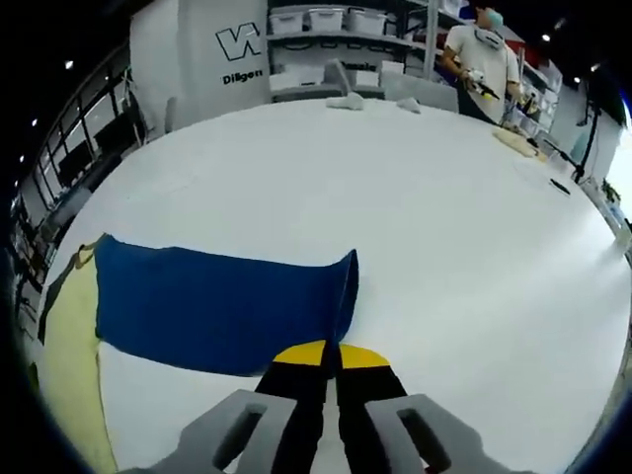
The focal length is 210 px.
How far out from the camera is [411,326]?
0.458 ft

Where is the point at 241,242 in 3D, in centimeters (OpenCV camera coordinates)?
(-8.7, -0.5, 19.8)

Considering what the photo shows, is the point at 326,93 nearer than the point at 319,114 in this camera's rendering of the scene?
No

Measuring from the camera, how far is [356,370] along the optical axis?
8.1 centimetres

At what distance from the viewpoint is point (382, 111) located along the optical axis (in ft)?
1.834

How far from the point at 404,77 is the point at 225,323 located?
3.645ft

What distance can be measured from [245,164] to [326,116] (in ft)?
1.063

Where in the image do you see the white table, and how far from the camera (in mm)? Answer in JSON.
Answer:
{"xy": [416, 197], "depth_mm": 241}

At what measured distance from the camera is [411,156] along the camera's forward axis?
1.052ft

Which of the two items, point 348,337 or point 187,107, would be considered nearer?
point 348,337

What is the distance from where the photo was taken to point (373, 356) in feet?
0.300

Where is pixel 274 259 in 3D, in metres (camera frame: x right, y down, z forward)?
(-0.048, 0.010, 0.183)

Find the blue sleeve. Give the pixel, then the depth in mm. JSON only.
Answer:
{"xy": [223, 301], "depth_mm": 151}

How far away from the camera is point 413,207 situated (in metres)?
0.227

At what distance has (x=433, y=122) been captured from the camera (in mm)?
512

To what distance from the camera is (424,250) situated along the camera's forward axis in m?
0.186

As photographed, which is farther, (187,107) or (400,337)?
(187,107)

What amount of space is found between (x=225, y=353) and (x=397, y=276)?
0.491 ft

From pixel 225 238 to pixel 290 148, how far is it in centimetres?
22.2
